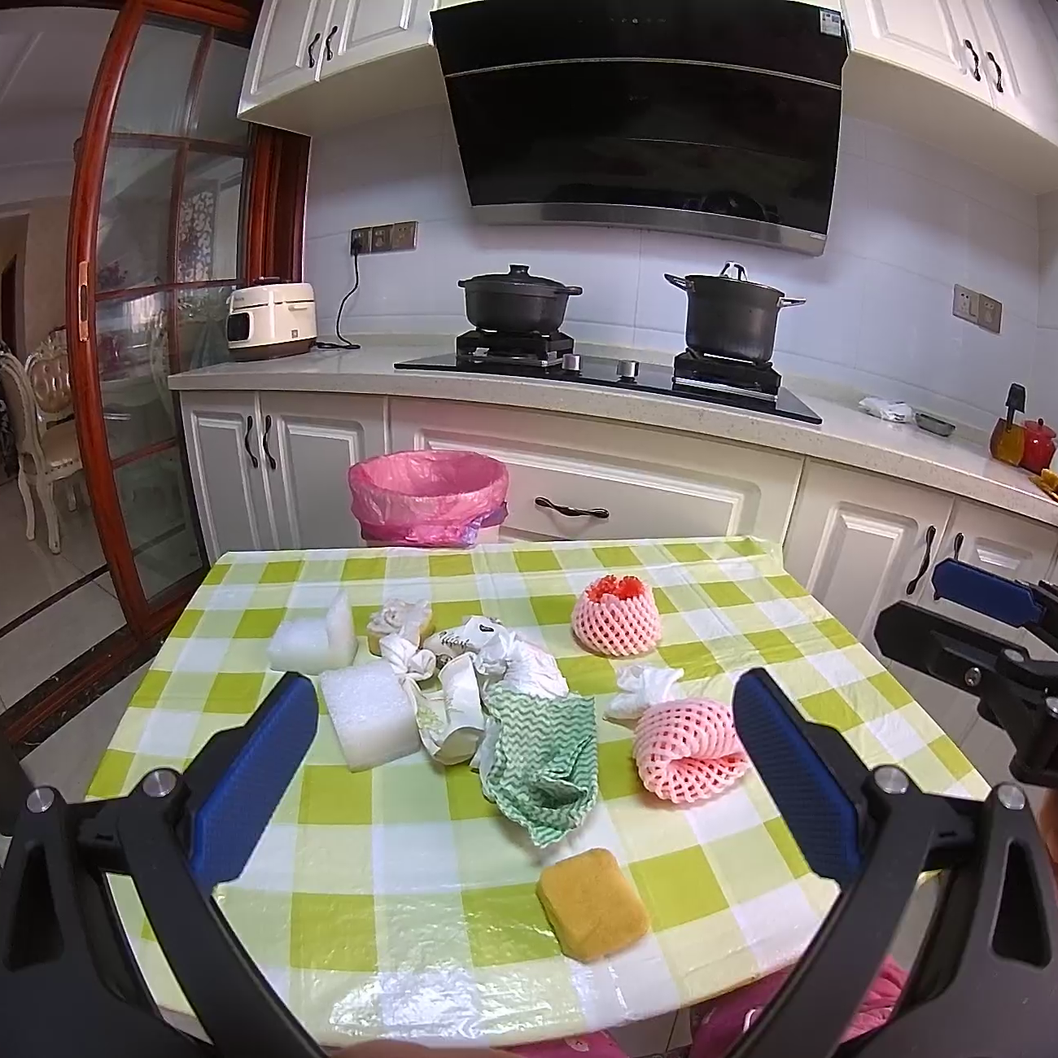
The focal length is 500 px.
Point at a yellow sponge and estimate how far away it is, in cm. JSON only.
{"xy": [589, 898], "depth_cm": 23.5}
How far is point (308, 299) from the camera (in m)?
1.285
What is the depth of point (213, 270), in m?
1.263
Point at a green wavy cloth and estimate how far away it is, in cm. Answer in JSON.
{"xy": [539, 780], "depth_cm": 30.8}
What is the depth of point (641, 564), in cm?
67.0
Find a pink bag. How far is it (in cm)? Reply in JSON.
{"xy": [435, 509], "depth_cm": 66.8}
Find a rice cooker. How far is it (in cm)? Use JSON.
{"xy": [273, 317], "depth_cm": 119.8}
